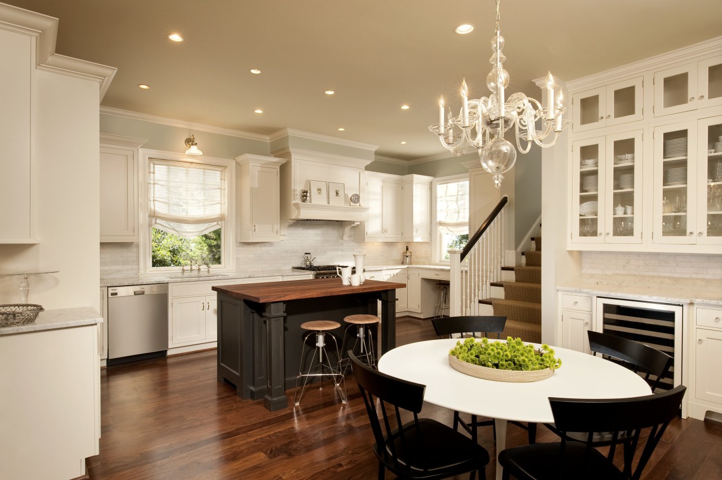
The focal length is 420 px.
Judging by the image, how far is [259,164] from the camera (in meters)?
5.86

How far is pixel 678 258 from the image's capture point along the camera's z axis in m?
3.77

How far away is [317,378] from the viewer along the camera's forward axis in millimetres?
4176

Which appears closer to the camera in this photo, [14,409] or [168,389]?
[14,409]

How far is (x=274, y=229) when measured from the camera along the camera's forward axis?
239 inches

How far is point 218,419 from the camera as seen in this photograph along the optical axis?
3256 millimetres

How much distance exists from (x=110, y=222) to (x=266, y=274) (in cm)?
196

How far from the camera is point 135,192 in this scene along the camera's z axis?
4977 mm

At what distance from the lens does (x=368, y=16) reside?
2943 millimetres

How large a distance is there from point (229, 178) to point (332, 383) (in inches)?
131

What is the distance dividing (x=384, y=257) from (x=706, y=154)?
523cm

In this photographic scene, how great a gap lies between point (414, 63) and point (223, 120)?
114 inches

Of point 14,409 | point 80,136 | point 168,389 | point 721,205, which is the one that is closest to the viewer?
point 14,409

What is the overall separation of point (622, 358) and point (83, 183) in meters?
3.50

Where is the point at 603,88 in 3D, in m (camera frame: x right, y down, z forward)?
(2.24, -1.40, 3.88)

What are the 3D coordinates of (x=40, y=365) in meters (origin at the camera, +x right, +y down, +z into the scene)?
(-1.75, 0.69, 2.30)

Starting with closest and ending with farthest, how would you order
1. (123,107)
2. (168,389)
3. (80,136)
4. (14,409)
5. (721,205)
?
1. (14,409)
2. (80,136)
3. (721,205)
4. (168,389)
5. (123,107)

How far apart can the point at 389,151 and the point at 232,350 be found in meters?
4.77

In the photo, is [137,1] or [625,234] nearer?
[137,1]

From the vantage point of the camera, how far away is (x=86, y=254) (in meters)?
2.77

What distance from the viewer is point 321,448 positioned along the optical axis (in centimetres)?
279

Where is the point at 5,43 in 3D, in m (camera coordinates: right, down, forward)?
(-2.01, -1.11, 2.38)
